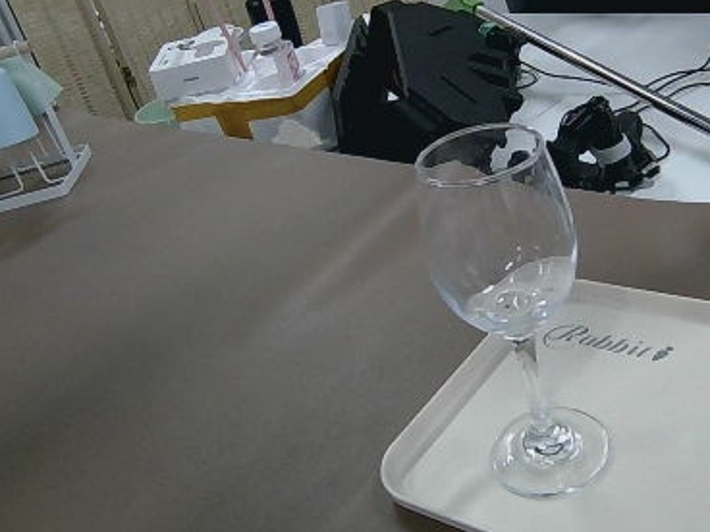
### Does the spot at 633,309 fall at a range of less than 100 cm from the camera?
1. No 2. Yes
2

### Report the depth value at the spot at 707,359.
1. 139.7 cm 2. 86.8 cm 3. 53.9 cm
3

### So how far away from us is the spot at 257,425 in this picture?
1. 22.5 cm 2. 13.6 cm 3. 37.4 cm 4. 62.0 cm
4

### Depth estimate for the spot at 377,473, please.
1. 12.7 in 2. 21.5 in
2

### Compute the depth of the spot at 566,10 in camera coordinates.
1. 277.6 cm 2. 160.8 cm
2

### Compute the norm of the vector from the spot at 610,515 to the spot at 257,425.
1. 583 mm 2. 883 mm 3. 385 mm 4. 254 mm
4

